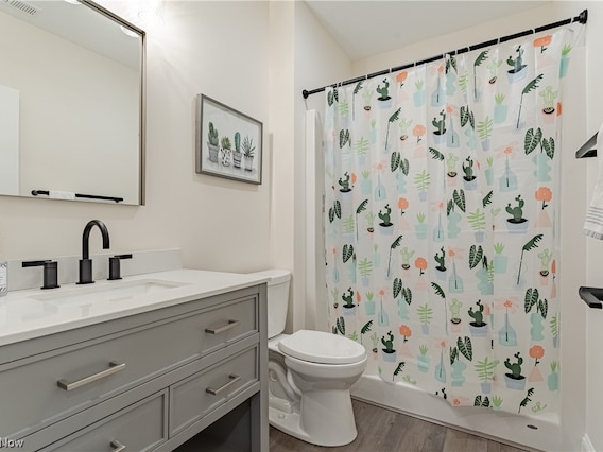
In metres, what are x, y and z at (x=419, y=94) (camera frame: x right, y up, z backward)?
(0.68, 0.76, -1.85)

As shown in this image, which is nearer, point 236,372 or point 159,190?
point 236,372

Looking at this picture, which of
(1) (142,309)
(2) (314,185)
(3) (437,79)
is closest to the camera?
(1) (142,309)

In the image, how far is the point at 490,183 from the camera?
166 cm

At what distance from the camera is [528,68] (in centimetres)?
156

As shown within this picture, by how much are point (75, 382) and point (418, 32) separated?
296 centimetres

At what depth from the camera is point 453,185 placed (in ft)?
5.71

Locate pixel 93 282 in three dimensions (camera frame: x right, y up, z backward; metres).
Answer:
(-0.74, -0.20, -1.18)

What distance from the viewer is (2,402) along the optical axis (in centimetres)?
61

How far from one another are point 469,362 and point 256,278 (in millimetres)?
1270

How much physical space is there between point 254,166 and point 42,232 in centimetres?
118

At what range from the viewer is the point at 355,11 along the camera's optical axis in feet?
7.49

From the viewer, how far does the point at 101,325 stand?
0.75m

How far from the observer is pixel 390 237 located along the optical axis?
1.93m

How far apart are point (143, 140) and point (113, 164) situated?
175 mm

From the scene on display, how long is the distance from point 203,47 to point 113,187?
0.93m

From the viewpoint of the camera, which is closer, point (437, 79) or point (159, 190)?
point (159, 190)

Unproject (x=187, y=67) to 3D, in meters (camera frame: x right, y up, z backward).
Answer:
(-0.57, 0.80, -1.64)

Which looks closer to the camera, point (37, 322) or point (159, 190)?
point (37, 322)

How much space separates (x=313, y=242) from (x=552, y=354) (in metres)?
1.40

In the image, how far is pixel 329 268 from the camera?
214cm

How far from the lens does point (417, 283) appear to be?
184cm

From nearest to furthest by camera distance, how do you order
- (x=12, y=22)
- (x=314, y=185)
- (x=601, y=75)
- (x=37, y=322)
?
(x=37, y=322) < (x=12, y=22) < (x=601, y=75) < (x=314, y=185)
